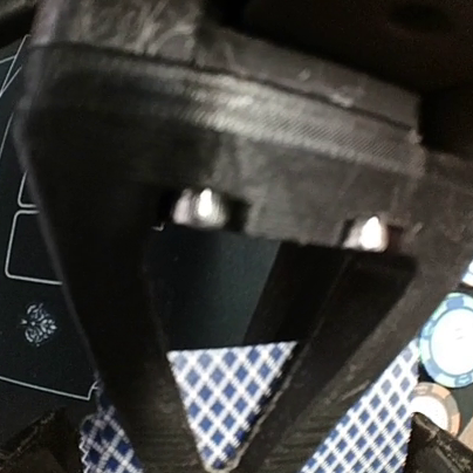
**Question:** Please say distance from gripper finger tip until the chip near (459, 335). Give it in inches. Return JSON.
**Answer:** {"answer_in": 4.4}

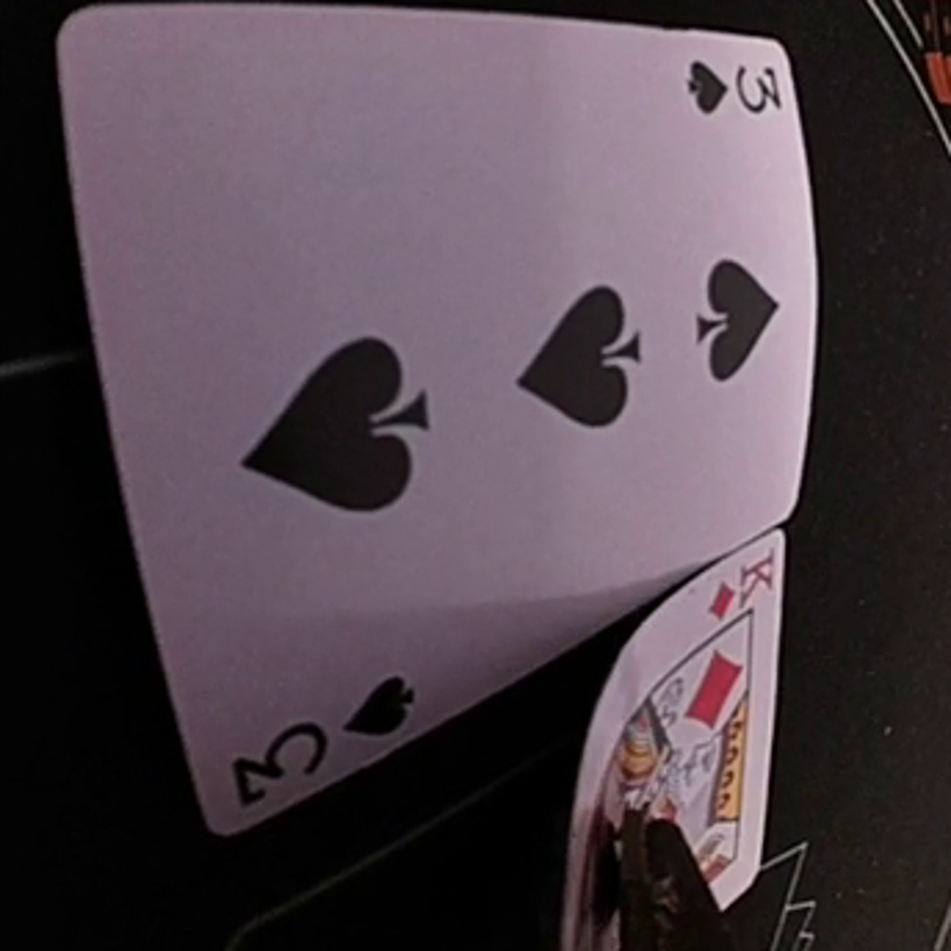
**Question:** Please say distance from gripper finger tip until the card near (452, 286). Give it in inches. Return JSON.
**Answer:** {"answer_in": 2.5}

